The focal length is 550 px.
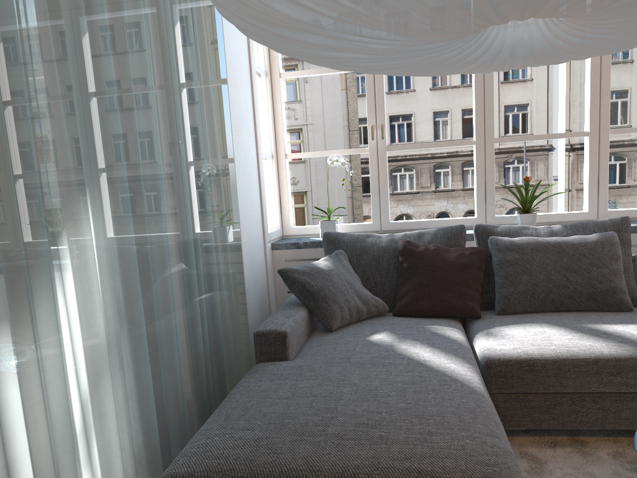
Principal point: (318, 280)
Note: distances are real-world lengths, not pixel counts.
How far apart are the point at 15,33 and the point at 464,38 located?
105 centimetres

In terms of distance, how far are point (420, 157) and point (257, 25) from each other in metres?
58.6

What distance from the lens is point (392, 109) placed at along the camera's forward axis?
190ft

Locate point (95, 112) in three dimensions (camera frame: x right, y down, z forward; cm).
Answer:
(-65, -49, 160)

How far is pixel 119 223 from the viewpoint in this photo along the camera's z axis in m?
1.71

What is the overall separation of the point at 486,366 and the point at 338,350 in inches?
24.6

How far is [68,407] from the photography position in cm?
142

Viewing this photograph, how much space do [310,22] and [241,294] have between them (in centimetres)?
191

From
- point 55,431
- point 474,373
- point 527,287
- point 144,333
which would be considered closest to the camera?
point 55,431

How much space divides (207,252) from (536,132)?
2190 inches

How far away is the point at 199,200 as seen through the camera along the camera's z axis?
237cm

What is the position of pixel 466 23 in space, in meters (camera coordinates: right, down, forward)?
(0.30, -0.51, 1.11)

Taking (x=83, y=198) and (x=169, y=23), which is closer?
(x=83, y=198)

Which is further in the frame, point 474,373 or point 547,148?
point 547,148

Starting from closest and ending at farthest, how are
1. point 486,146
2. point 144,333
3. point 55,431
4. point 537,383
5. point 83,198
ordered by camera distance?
1. point 55,431
2. point 83,198
3. point 144,333
4. point 537,383
5. point 486,146

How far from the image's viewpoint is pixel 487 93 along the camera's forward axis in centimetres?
349

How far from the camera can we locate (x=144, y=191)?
1.88 meters

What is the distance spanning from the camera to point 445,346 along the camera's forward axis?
7.74 ft

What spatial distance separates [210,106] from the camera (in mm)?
2542

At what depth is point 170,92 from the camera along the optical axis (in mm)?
2110

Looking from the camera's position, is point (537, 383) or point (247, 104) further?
point (247, 104)

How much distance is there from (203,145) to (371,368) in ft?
4.00

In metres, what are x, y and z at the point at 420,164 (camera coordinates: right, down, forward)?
(10.66, -12.13, 57.66)
